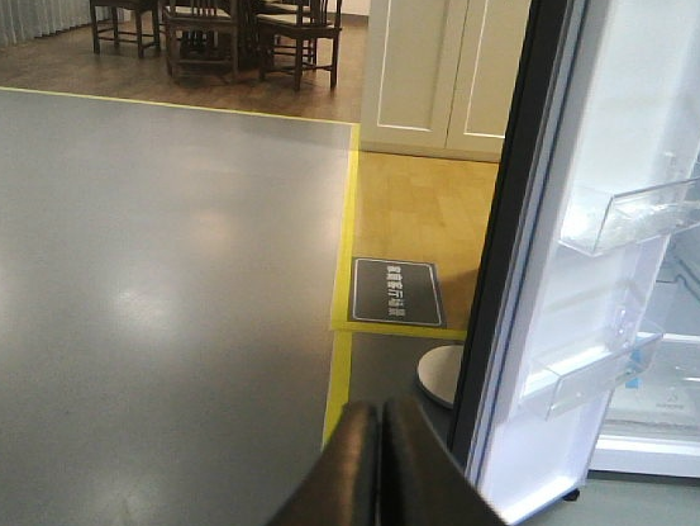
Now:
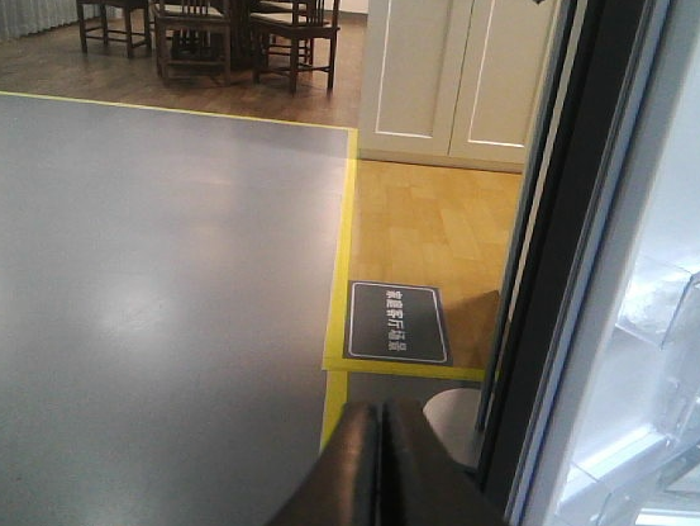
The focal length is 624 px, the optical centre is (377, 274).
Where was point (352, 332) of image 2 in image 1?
[356, 300]
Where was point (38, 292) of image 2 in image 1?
[70, 264]
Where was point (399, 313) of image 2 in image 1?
[398, 285]
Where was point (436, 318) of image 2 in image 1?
[432, 289]
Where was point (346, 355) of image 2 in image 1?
[350, 318]
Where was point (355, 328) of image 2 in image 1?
[358, 297]
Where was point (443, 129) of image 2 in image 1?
[441, 123]
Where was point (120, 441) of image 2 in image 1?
[152, 385]
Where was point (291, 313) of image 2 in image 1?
[299, 284]
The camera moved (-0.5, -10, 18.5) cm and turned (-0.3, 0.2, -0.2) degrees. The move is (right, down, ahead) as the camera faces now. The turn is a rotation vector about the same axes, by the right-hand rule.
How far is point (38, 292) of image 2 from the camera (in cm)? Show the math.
Same point in image 1: (70, 264)
Lens distortion: small
Without the rotation = (70, 264) rotated by (0.3, -0.2, 0.2) degrees = (67, 260)
Parallax in y = 260 - 292 = -32 px
Pixels from centre = 260 - 274 = -14 px
Depth = (focal length × move down - pixels from centre × move ahead) / parallax = (624 × (-10) - (-14) × 18.5) / (-32) = (-6240 - (-259)) / (-32) = -5981 / (-32) = 186.9 cm
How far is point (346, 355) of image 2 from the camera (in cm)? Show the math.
Same point in image 1: (350, 318)
Lens distortion: small
Without the rotation = (350, 318) rotated by (0.3, -0.2, 0.2) degrees = (348, 315)
Parallax in y = 315 - 355 = -40 px
Pixels from centre = 315 - 274 = 41 px
Depth = (focal length × move down - pixels from centre × move ahead) / parallax = (624 × (-10) - 41 × 18.5) / (-40) = (-6240 - 758.5) / (-40) = -6998.5 / (-40) = 175.0 cm
